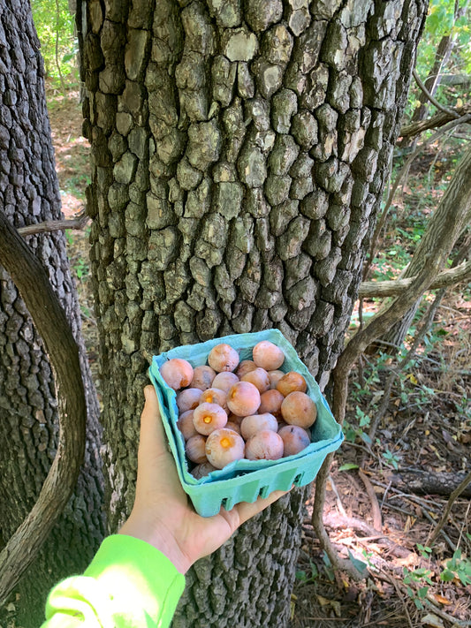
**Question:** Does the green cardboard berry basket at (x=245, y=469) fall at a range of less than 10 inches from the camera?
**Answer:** no

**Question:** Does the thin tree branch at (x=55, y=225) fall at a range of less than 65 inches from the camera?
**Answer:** yes

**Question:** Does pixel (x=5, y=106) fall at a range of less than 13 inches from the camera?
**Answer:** no

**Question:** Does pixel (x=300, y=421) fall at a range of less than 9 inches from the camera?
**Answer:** no

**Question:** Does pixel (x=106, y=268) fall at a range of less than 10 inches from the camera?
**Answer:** no

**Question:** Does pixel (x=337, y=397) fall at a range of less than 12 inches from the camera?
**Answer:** no

